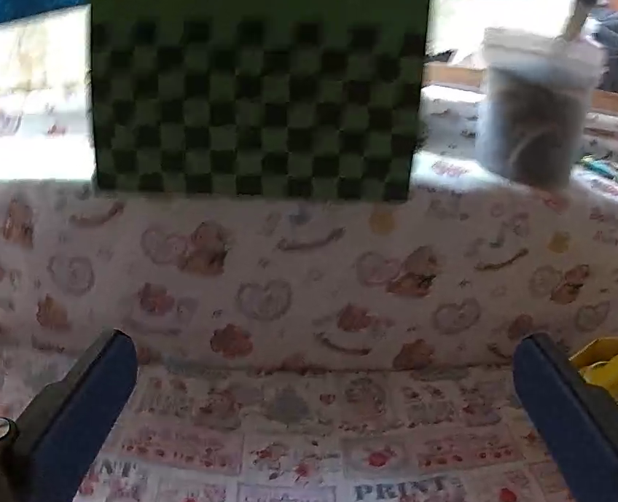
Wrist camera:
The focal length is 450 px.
Depth to the spot at (419, 201), please.
[1] 514 millimetres
[2] 261 millimetres
[3] 367 millimetres
[4] 186 millimetres
=> 2
What depth would a depth sensor at the camera report for the spot at (339, 478)?
[1] 1329 millimetres
[2] 234 millimetres
[3] 745 millimetres
[4] 418 millimetres
=> 2
Estimate the distance that separates the spot at (380, 263) and the spot at (514, 457).
[1] 76 millimetres
[2] 156 millimetres
=> 2
Need the closer of the spot at (380, 263) and the spot at (92, 379) to the camera.
[1] the spot at (380, 263)
[2] the spot at (92, 379)
=> 2
Has the spot at (312, 213) got more than 160 millimetres of space between it and the camera?
[1] No
[2] Yes
=> 2
